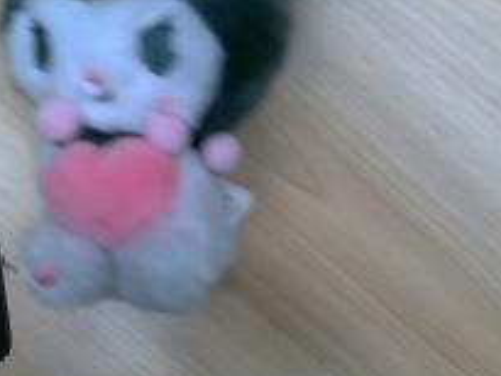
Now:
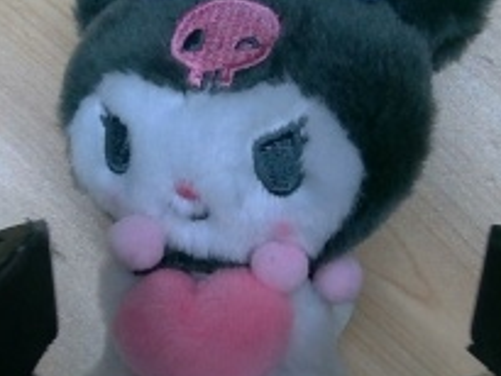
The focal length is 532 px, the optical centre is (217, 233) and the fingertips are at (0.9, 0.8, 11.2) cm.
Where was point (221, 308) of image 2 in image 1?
[120, 165]
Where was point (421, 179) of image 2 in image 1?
[288, 75]
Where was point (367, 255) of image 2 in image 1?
[255, 144]
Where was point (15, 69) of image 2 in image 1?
out of view
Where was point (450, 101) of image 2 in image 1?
[325, 24]
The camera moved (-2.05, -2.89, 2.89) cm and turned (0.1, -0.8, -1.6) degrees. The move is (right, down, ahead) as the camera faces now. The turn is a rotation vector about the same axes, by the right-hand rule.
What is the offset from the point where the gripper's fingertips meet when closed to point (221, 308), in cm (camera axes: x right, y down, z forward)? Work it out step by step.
Match in image 1: (120, 165)
Lens distortion: small
Corrected for the turn = (120, 165) rotated by (-0.1, 0.8, 1.6) degrees = (130, 164)
Shift in y = 164 - 308 = -144 px
Pixels from centre = 164 - 233 = -69 px
Depth = (focal length · move down - pixels from centre · move ahead) / shift = (532 · (-2.89) - (-69) · 2.89) / (-144) = (-1537.48 - (-199.41)) / (-144) = -1338.07 / (-144) = 9.3 cm
Right of the camera = (x - centre x) · depth / focal length = (221 - 217) · 9.3 / 532 = 0.1 cm
Down from the camera = (y - centre y) · depth / focal length = (308 - 233) · 9.3 / 532 = 1.3 cm
From the fingertips = (right, down, depth) - fingertips = (0.1, 1.3, 9.3) - (0.9, 0.8, 11.2) = (-0.8, 0.5, -1.9) cm
If I closed now, would that point be between the fingertips? yes
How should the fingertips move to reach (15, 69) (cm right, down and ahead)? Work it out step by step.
Match in image 1: out of view, so can't triangulate
Estimated depth ≈ 13.5 cm
Right of the camera = (x - centre x) · depth / focal length = (15 - 217) · 13.5 / 532 = -5.1 cm
Down from the camera = (y - centre y) · depth / focal length = (69 - 233) · 13.5 / 532 = -4.2 cm
From the fingertips = (right, down, depth) - fingertips = (-5.1, -4.2, 13.5) - (0.9, 0.8, 11.2) = (-6.0, -5.0, 2.3) cm
If I closed now, would that point be between the fingertips? no
